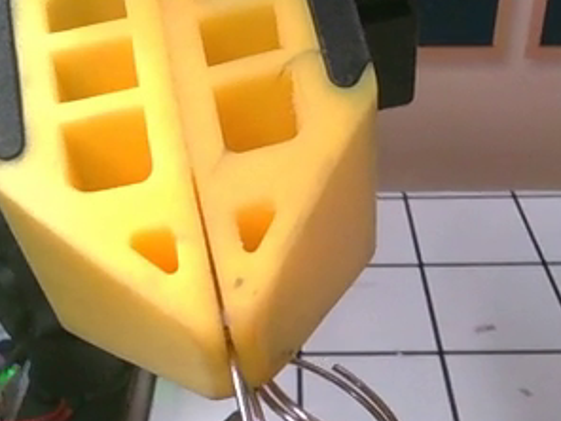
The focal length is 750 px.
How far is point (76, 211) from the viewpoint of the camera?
0.09 metres

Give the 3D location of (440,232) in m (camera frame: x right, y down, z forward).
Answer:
(0.138, 0.019, 0.649)

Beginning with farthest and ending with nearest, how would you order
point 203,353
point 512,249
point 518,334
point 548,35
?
point 548,35
point 512,249
point 518,334
point 203,353

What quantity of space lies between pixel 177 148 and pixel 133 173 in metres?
0.01

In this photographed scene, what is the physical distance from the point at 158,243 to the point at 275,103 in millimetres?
24

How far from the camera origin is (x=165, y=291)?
0.08 meters

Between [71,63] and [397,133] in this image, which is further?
[397,133]

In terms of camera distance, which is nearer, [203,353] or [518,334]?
[203,353]

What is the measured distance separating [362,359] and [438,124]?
30.1 centimetres

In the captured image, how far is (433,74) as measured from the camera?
0.71 m

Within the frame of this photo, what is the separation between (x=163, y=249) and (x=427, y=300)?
508mm

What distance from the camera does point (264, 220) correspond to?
0.09 metres

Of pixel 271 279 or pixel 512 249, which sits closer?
pixel 271 279

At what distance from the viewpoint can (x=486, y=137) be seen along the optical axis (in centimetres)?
74.5

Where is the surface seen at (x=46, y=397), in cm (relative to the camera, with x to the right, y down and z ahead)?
(-15.0, 12.0, 47.6)

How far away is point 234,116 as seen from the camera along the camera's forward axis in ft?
0.32

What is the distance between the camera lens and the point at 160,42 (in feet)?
0.32

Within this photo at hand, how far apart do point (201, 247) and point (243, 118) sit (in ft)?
0.07

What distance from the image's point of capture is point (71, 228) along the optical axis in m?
0.09

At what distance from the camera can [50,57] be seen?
0.10 meters

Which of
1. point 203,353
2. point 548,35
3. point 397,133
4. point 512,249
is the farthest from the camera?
point 397,133

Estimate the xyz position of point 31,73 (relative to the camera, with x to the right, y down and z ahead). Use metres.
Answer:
(-0.032, -0.017, 0.095)
